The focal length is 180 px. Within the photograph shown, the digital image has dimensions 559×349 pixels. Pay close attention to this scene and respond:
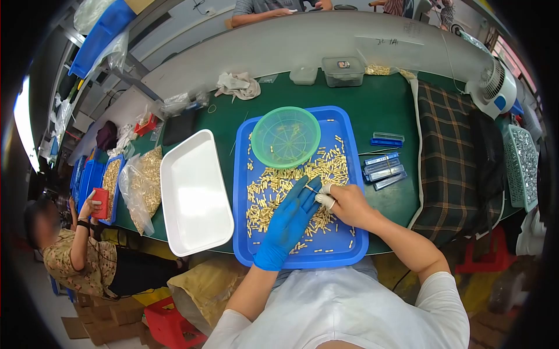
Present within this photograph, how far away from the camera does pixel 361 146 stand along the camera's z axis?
0.42 m

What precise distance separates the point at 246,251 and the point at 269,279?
4.02 inches

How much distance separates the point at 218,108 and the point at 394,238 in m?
0.65

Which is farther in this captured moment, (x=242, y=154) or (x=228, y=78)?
(x=228, y=78)

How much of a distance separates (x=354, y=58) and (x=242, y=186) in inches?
20.42

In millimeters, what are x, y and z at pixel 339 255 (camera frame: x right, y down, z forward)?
(134, 166, 358)

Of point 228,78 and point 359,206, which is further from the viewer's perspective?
point 228,78

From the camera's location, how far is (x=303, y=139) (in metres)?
0.45

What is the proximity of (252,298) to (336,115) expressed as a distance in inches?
19.16

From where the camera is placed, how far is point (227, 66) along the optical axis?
526 millimetres

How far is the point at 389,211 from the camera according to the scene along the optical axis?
36.0cm

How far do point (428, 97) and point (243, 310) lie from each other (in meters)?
0.73

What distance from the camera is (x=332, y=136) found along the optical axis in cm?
43.6

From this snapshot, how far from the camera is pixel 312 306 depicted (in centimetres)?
22.3

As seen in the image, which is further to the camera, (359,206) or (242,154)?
(242,154)

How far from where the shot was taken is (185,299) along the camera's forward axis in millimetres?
759

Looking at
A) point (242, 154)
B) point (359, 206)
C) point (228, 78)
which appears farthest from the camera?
point (228, 78)

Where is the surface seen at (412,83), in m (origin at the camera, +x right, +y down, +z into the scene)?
(0.400, -0.291, 0.361)

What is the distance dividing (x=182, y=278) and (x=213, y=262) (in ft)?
0.72

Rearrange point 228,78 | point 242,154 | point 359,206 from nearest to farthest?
point 359,206 → point 242,154 → point 228,78

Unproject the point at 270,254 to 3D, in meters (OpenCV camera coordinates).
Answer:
(-0.017, 0.140, 0.320)

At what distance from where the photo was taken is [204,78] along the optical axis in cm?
53.8

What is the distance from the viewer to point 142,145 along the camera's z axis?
2.300ft
